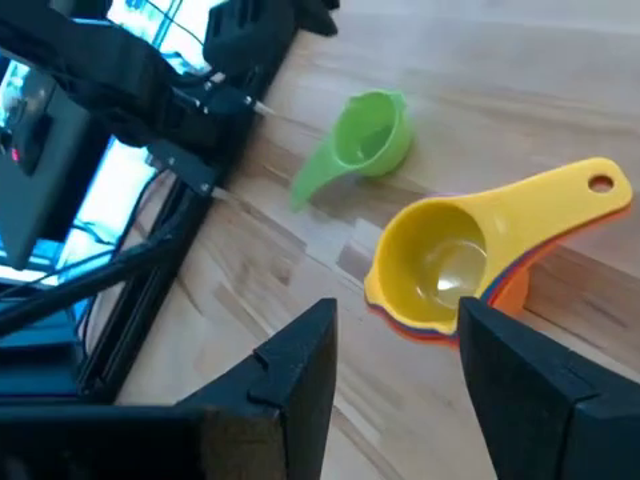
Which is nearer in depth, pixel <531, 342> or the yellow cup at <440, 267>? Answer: Pixel <531, 342>, I think.
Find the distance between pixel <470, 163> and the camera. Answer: About 29.9cm.
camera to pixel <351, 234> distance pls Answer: It's 36.0cm away.
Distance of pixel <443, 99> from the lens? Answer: Approximately 33.1cm.
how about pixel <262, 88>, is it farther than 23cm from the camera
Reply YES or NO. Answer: YES
